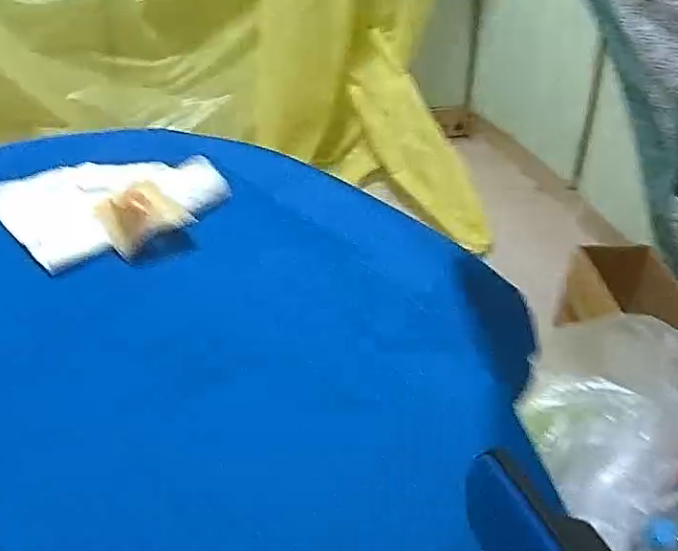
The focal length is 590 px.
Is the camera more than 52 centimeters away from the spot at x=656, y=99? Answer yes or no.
Yes.

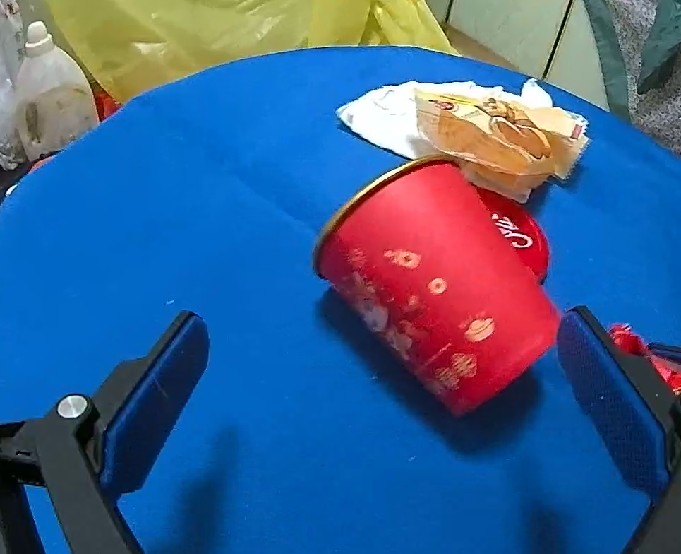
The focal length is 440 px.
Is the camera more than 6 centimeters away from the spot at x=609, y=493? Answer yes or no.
Yes.

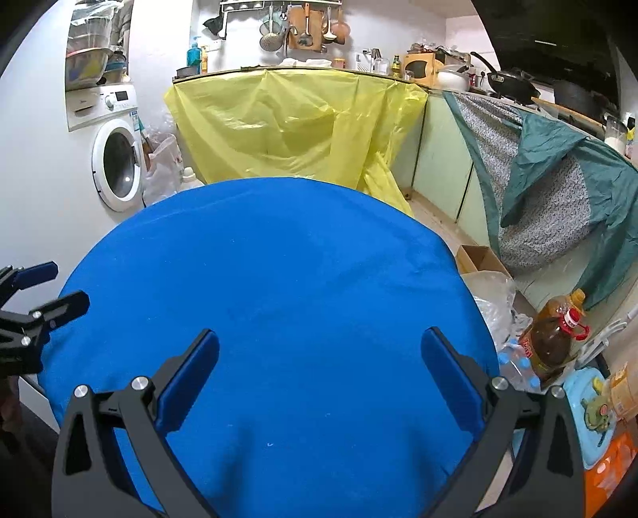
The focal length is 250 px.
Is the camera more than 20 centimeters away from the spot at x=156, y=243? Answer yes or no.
Yes.

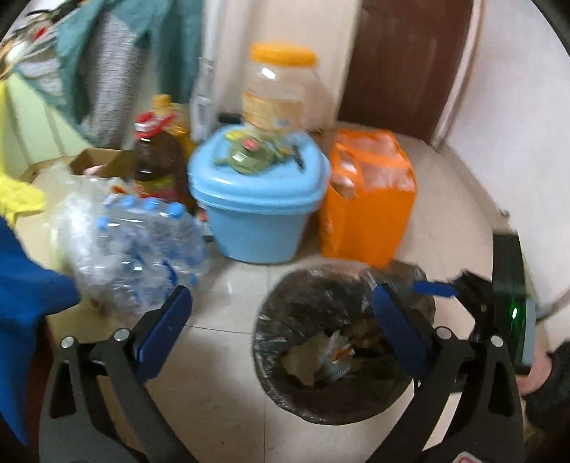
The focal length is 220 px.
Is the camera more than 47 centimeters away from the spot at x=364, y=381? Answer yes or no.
No.

